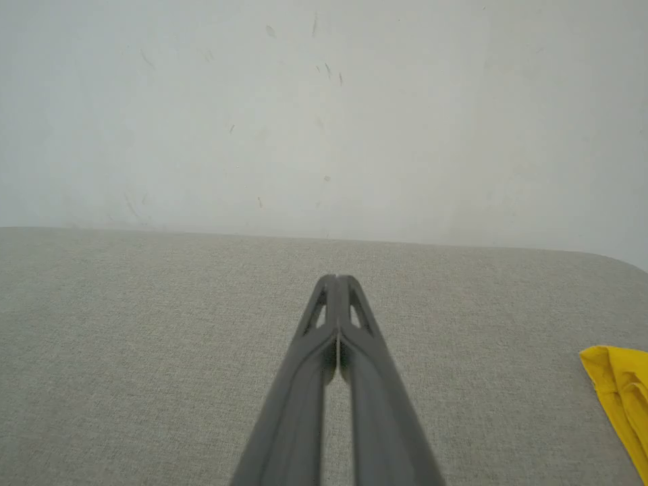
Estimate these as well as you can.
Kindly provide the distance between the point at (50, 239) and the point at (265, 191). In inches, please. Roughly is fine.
13
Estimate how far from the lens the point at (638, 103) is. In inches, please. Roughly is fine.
16
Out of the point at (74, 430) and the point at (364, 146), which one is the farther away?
point at (364, 146)
